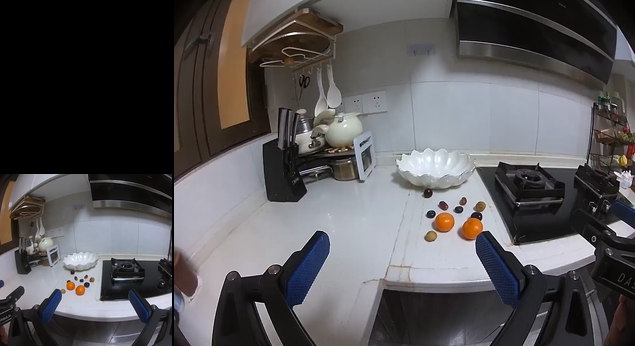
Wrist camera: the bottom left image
**Report the depth value at the bowl seen at (80, 260).**
72.9 cm

**Report the depth value at pixel (150, 213).**
49.1 cm

**Report the depth value at pixel (135, 272).**
39.2 cm

**Report the depth value at pixel (116, 200).**
45.1 cm

